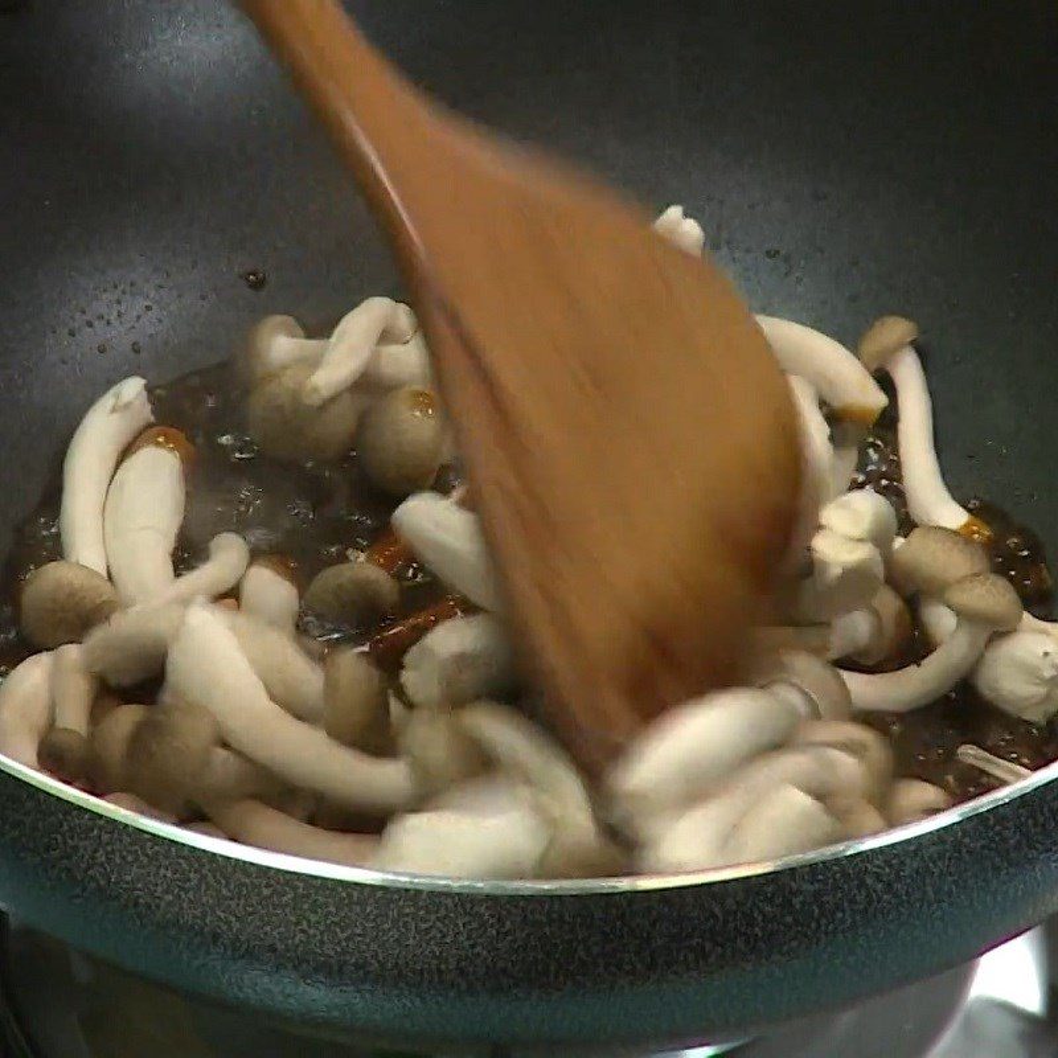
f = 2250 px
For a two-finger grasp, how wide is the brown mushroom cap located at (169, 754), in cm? 2 cm
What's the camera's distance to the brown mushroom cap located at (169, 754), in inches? 15 in
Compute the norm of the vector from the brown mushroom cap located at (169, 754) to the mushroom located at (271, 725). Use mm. 21 mm
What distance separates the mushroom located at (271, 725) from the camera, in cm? 39 cm
